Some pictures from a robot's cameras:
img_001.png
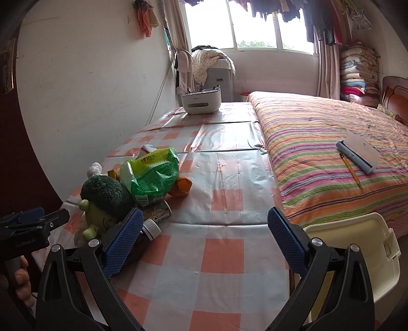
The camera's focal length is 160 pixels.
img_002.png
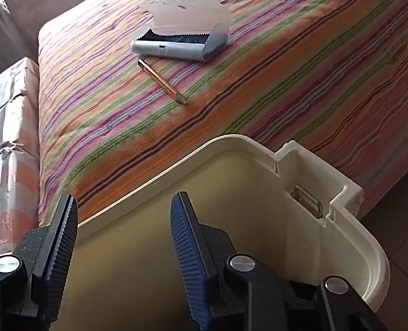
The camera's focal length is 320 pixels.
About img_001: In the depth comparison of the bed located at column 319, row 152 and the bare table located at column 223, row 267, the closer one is the bare table.
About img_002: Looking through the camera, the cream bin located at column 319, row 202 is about 0.6 feet away.
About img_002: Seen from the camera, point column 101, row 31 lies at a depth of 2.2 feet.
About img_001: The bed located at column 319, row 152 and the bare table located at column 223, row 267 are 1.2 feet apart.
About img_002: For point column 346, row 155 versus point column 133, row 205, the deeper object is point column 346, row 155.
